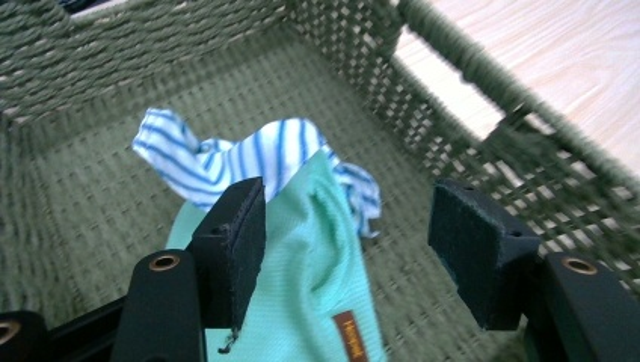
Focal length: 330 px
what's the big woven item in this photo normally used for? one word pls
Storage
How far off is the mint-green cloth at (317, 255) from whoever took this picture?
21.0 cm
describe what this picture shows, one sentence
A black two-jaw gripper is over a green woven basket holding a mint green cloth and a blue and white striped cloth.
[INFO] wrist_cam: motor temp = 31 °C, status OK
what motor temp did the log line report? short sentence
The log reported a motor temp of 31 °C.
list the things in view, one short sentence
A woven basket, a mint green cloth with a brown tag, a striped cloth, black gripper jaws and a bit of pale floor.
